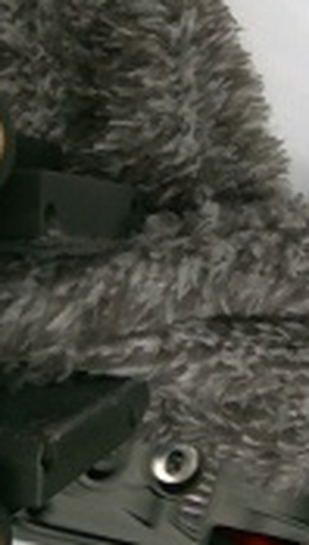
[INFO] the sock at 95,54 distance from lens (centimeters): 10.1
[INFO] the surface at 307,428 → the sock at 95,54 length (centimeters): 6.5
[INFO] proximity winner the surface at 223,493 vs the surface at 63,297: surface at 63,297
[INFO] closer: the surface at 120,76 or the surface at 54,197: surface at 54,197
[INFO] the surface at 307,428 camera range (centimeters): 10.4
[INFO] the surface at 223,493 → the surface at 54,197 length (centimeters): 6.4
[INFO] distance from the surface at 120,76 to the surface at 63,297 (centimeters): 3.6
